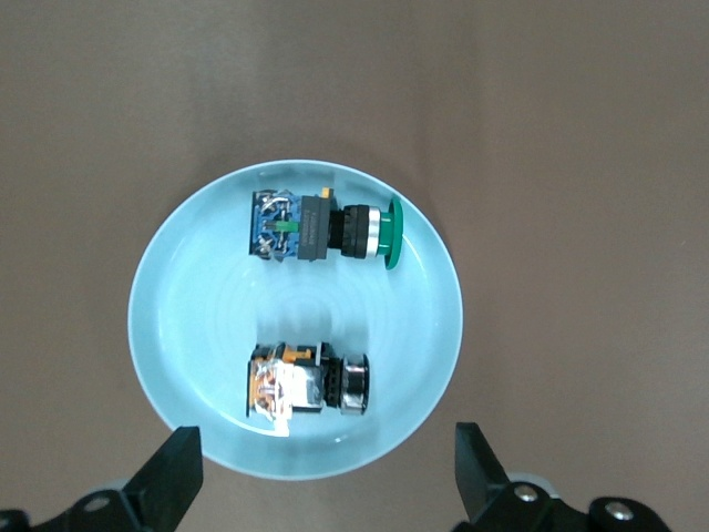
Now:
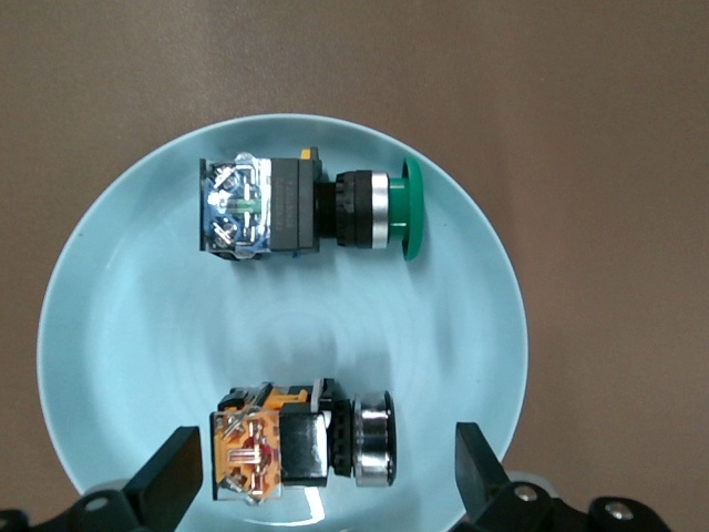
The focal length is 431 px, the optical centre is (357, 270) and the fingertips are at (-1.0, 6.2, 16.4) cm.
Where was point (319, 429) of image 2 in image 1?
[319, 377]
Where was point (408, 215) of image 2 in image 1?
[391, 240]
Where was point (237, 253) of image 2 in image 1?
[273, 258]
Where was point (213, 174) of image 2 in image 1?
[260, 202]
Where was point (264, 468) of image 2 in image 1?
[281, 398]
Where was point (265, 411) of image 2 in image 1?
[284, 363]
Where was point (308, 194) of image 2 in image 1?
[326, 222]
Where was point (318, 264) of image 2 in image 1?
[324, 264]
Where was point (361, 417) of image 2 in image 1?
[347, 370]
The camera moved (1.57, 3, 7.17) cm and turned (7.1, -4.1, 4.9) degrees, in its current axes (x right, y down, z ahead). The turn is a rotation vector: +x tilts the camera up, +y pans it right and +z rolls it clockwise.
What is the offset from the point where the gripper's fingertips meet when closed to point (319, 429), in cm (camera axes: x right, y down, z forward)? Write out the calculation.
Same point in image 1: (319, 377)
Lens distortion: small
Without the rotation = (319, 377) rotated by (-7.1, 4.1, -4.9) degrees = (361, 437)
Parallax in x = 361 - 319 = 42 px
Pixels from centre = 361 - 357 = 4 px
Depth = (focal length * move right - pixels from centre * move ahead) / parallax = (431 * 1.57 - 4 * 7.17) / 42 = (676.67 - 28.68) / 42 = 647.99 / 42 = 15.4 cm
Right of the camera = (x - centre x) * depth / focal length = (319 - 357) * 15.4 / 431 = -1.4 cm
Down from the camera = (y - centre y) * depth / focal length = (429 - 270) * 15.4 / 431 = 5.7 cm
From the fingertips = (right, down, depth) - fingertips = (-1.4, 5.7, 15.4) - (-1.0, 6.2, 16.4) = (-0.4, -0.5, -1.0) cm
Between the fingers? yes
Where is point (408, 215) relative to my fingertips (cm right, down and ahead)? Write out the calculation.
Same point in image 1: (391, 240)
Lens distortion: small
Without the rotation = (391, 240) rotated by (-7.1, 4.1, -4.9) degrees = (422, 289)
Parallax in y = 289 - 215 = 74 px
Pixels from centre = 289 - 270 = 19 px
Depth = (focal length * move down - pixels from centre * move ahead) / parallax = (431 * 3 - 19 * 7.17) / 74 = (1293 - 136.23) / 74 = 1156.77 / 74 = 15.6 cm
Right of the camera = (x - centre x) * depth / focal length = (408 - 357) * 15.6 / 431 = 1.8 cm
Down from the camera = (y - centre y) * depth / focal length = (215 - 270) * 15.6 / 431 = -2.0 cm
From the fingertips = (right, down, depth) - fingertips = (1.8, -2.0, 15.6) - (-1.0, 6.2, 16.4) = (2.8, -8.2, -0.8) cm
Between the fingers? no
